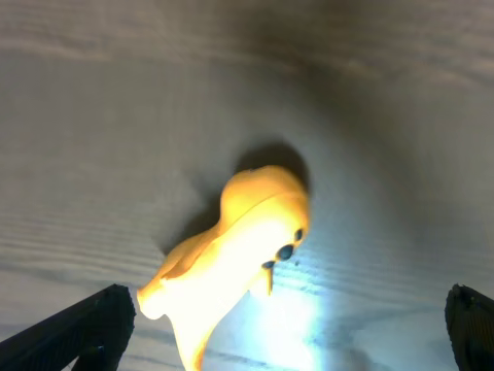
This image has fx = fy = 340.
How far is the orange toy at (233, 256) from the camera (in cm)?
23.1
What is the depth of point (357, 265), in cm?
27.5
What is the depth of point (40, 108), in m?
0.279
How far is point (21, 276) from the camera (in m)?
0.294
